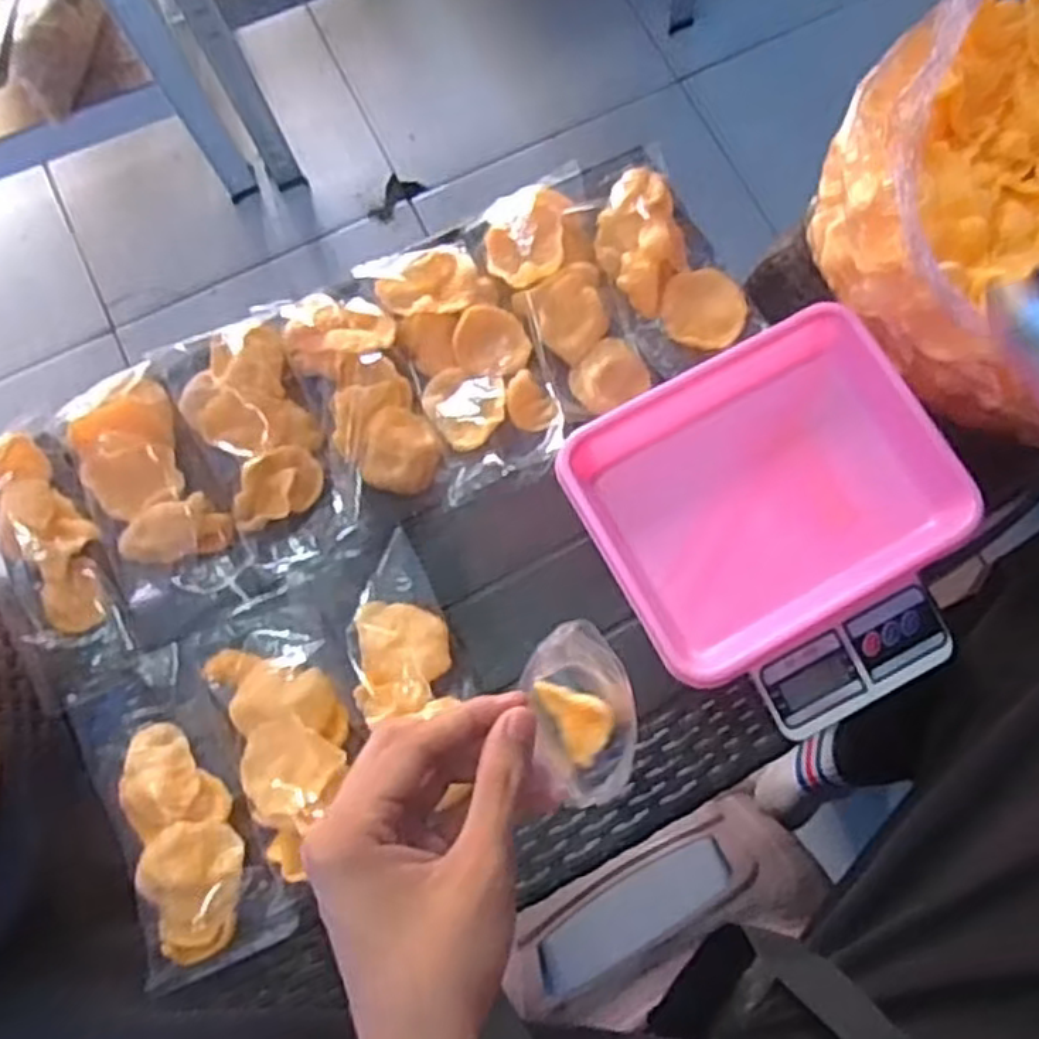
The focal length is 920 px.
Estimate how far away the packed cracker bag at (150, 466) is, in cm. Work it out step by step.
Edge pixels: (99, 384), (201, 592)
Physical size ≈ 15.7 cm
Size in the image = √((201 − 99)² + (592 − 384)²) = 232 px
Distance = focal length × physical size ÷ size in the image = 920 × 15.7 ÷ 232 = 62.3 cm
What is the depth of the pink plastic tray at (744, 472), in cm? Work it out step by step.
Edge pixels: (612, 577), (919, 401)
Physical size ≈ 22.6 cm
Size in the image = √((919 − 612)² + (577 − 401)²) = 354 px
Distance = focal length × physical size ÷ size in the image = 920 × 22.6 ÷ 354 = 58.7 cm
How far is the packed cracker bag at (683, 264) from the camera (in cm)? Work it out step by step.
Edge pixels: (594, 166), (712, 355)
Physical size ≈ 16.3 cm
Size in the image = √((712 − 594)² + (355 − 166)²) = 223 px
Distance = focal length × physical size ÷ size in the image = 920 × 16.3 ÷ 223 = 67.2 cm
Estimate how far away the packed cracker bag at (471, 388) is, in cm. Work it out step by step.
Edge pixels: (453, 242), (453, 505)
Physical size ≈ 18.6 cm
Size in the image = 505 − 242 = 263 px
Distance = focal length × physical size ÷ size in the image = 920 × 18.6 ÷ 263 = 65.1 cm
